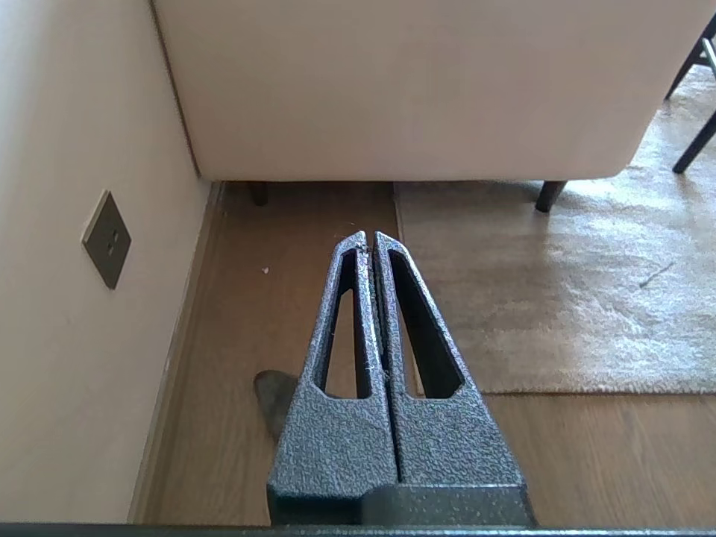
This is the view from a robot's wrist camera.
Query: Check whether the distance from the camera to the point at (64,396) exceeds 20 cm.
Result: Yep.
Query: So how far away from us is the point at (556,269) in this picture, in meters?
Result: About 1.017 m.
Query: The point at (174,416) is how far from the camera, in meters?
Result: About 0.757 m.
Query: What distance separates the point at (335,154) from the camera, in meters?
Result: About 0.909 m.
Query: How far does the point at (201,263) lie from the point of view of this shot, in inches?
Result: About 36.7 in.
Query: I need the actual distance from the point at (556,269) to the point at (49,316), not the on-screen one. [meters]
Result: About 0.906 m.
